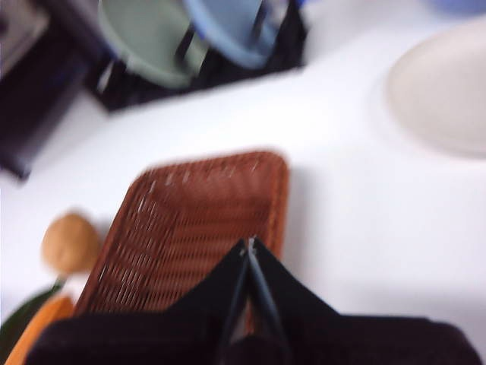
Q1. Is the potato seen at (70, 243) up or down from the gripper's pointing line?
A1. down

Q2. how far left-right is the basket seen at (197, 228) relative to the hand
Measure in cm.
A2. left 5.9

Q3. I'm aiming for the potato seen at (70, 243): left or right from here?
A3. left

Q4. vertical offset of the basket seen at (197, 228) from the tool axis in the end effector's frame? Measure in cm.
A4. down 12.0

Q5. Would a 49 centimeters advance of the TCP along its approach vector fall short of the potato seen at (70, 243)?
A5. no

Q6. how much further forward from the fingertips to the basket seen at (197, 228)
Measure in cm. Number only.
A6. 24.1

